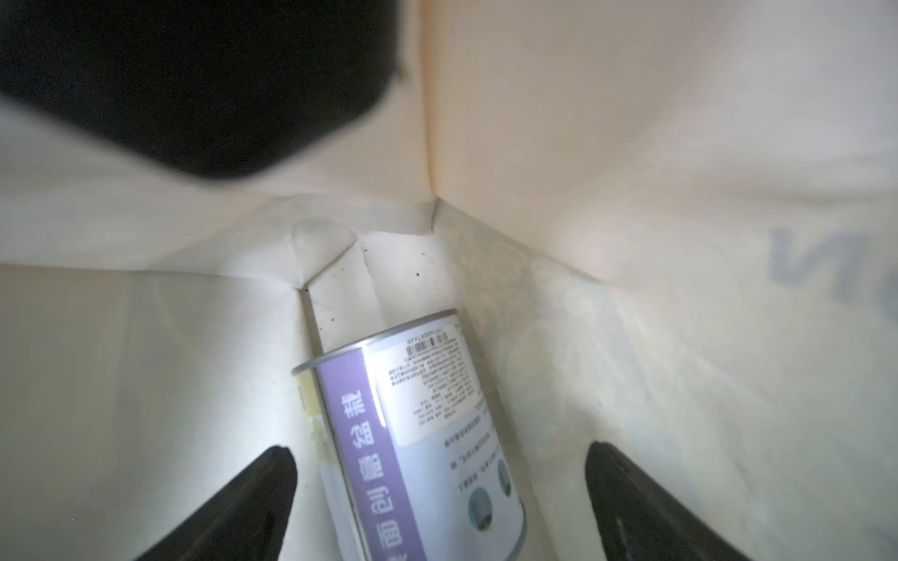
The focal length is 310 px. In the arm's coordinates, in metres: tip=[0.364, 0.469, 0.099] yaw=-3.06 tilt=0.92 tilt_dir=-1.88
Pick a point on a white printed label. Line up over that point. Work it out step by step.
White printed label: at (428, 388)
Spot straight below the gripper: (439, 457)
Gap right in the image ≈ -0.005 m
Gap up in the image ≈ 0.018 m
Image right, in the arm's axes = (cos(yaw), sin(yaw)) = (cos(-3.06), sin(-3.06)) = (-0.997, -0.082)
Image up, in the arm's axes = (-sin(yaw), cos(yaw)) = (0.082, -0.997)
Move = gap right * image right + gap up * image up = -0.005 * (-0.997, -0.082) + 0.018 * (0.082, -0.997) = (0.006, -0.018) m
Goal = tip + move = (0.364, 0.469) + (0.006, -0.018) = (0.370, 0.451) m
Length of the move = sqrt(0.006^2 + (-0.018)^2) = 0.019 m
Lined up to begin with (within 0.02 m)? 0.019 < 0.02, so yes
